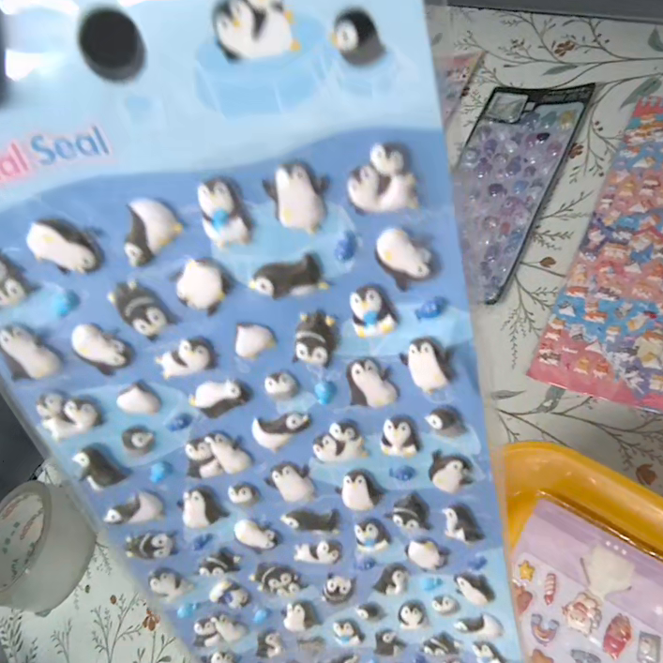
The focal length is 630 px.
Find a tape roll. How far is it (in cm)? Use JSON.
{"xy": [34, 548], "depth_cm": 52.6}
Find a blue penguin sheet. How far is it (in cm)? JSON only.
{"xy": [178, 227], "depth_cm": 10.1}
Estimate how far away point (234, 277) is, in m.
0.106
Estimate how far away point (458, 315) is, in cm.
11.1
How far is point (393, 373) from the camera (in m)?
0.116
